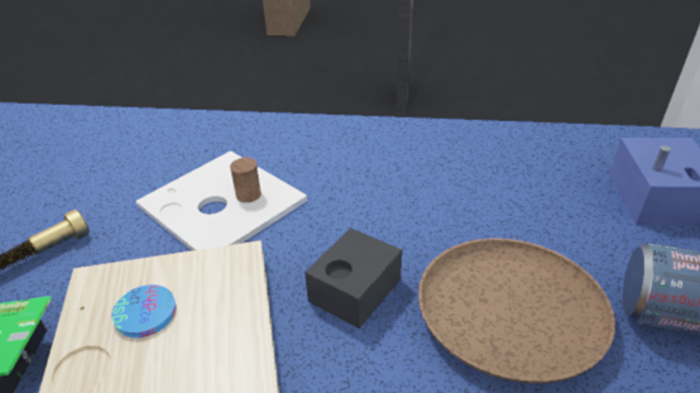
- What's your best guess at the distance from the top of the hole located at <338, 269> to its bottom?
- approx. 0.008 metres
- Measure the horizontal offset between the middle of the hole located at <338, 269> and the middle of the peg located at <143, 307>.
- approx. 0.171 metres
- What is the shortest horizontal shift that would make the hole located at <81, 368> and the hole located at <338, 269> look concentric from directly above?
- approx. 0.222 metres
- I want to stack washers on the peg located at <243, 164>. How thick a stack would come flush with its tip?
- approx. 0.041 metres
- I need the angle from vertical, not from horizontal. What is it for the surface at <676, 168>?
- approx. 90 deg
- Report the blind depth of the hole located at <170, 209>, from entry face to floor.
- approx. 0.003 metres
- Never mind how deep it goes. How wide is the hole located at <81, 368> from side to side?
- approx. 0.045 metres
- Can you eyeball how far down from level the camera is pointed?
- approx. 38 deg
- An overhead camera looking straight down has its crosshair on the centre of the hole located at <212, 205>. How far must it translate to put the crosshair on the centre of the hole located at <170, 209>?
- approx. 0.047 metres
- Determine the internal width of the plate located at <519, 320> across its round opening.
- approx. 0.152 metres
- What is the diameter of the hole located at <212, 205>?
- approx. 0.034 metres
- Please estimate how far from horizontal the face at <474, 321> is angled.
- approx. 0 deg
